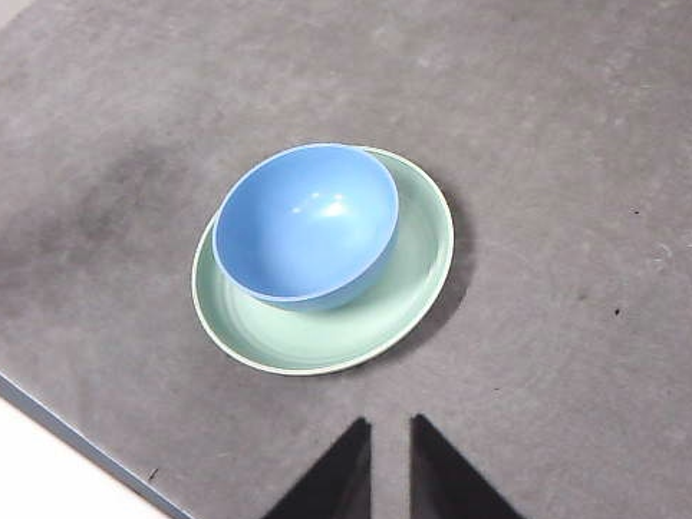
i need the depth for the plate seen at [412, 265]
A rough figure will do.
18 inches
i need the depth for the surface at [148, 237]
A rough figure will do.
22 inches
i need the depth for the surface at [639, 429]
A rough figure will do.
15 inches
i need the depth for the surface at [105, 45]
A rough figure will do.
28 inches
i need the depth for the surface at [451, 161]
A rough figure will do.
20 inches
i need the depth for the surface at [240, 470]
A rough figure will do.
17 inches
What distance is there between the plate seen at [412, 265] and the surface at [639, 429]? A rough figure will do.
7 inches
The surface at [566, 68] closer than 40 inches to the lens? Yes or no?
Yes
